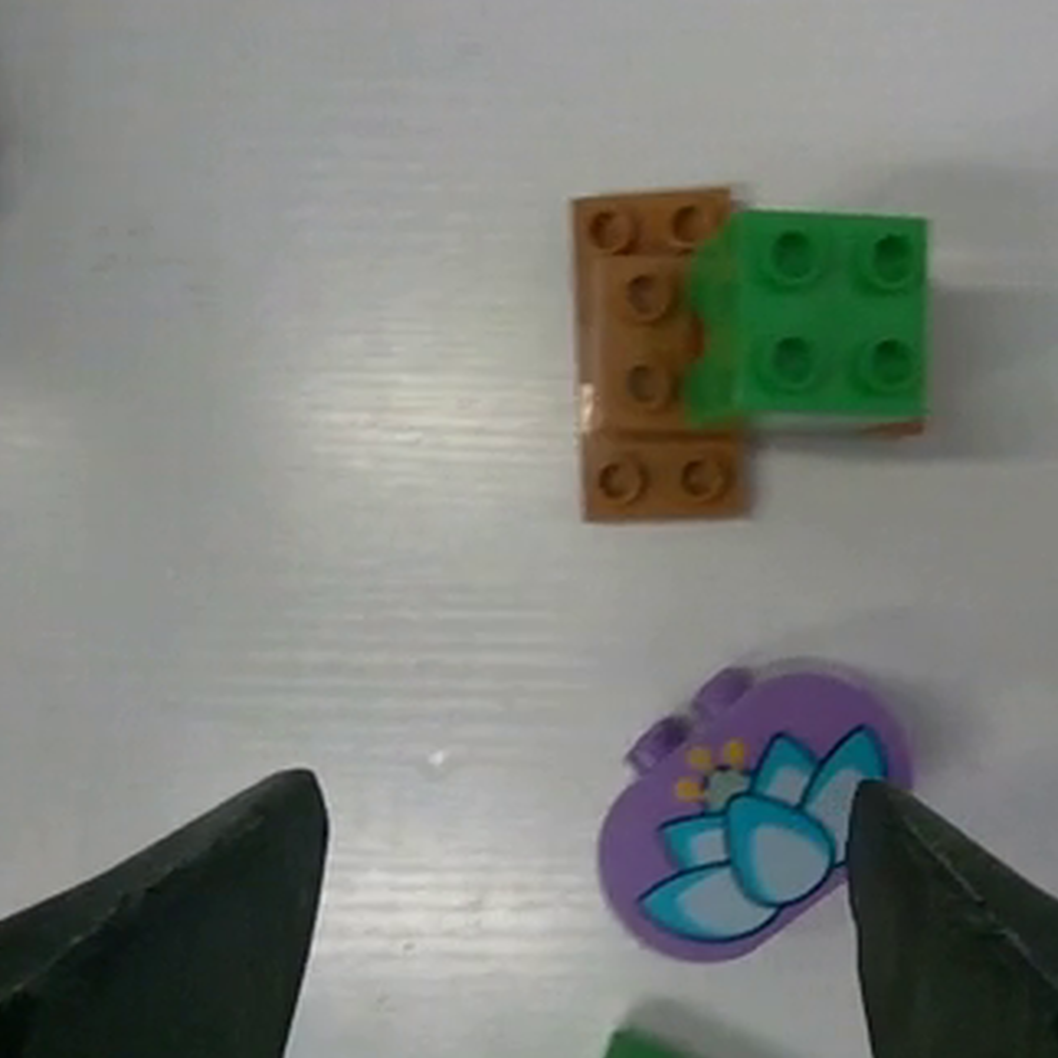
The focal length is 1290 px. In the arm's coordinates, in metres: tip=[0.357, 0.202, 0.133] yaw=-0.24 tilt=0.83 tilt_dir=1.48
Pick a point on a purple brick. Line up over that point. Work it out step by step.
Purple brick: at (755, 846)
Going straight down, the gripper lands at: (684, 719)
Offset right in the image ≈ 0.014 m
Offset up in the image ≈ -0.022 m
Image right, in the arm's axes = (cos(yaw), sin(yaw)) = (cos(-0.24), sin(-0.24)) = (0.971, -0.238)
Image up, in the arm's axes = (-sin(yaw), cos(yaw)) = (0.238, 0.971)
Move = offset right × image right + offset up × image up = 0.014 × (0.971, -0.238) + (-0.022) × (0.238, 0.971) = (0.008, -0.025) m
Goal = tip + move = (0.357, 0.202) + (0.008, -0.025) = (0.365, 0.177) m
Length of the move = √(0.008² + (-0.025)²) = 0.026 m
Already lined up (within 0.02 m)? 0.026 ≥ 0.02, so no
